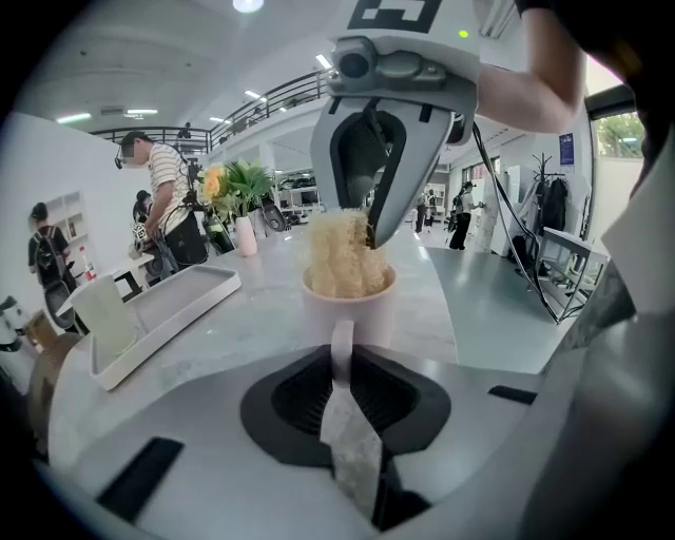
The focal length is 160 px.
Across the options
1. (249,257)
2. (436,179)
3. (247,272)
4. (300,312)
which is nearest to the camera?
(300,312)

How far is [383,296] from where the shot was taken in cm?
9.9

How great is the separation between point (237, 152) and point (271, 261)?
4866 mm

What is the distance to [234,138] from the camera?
3.030 metres

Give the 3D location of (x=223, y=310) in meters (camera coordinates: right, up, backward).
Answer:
(-0.194, -0.071, -0.231)

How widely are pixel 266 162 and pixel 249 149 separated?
67.5 cm

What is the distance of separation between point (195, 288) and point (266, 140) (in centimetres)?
421.7

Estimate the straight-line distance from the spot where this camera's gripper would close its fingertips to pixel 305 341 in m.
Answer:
0.090

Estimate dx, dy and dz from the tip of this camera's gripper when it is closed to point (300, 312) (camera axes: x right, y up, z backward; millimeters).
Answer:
(-64, -12, -117)

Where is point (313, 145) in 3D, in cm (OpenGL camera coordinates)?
(-1.8, 9.0, -9.9)

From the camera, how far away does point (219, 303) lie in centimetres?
24.8

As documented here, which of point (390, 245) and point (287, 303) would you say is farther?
point (390, 245)

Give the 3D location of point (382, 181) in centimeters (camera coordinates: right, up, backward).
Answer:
(2.6, 5.2, -8.6)

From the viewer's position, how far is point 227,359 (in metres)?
0.149

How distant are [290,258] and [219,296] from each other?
0.709 feet

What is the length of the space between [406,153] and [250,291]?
1.031 feet

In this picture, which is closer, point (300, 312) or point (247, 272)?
point (300, 312)

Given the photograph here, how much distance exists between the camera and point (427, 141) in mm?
69

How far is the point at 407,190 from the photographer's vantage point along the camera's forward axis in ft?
0.268

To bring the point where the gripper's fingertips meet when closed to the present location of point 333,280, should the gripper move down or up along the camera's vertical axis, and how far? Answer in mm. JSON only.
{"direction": "up", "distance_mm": 46}

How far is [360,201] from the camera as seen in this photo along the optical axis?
0.115 m

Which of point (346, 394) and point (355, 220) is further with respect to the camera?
point (346, 394)

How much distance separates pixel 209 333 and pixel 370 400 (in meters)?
0.229

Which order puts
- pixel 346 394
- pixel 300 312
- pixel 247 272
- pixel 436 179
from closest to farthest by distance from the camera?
pixel 346 394
pixel 300 312
pixel 247 272
pixel 436 179

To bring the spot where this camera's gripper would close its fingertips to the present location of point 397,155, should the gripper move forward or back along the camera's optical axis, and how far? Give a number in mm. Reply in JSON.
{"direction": "back", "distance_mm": 31}

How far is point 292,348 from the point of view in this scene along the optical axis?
0.555 ft

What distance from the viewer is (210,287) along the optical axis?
0.282 meters
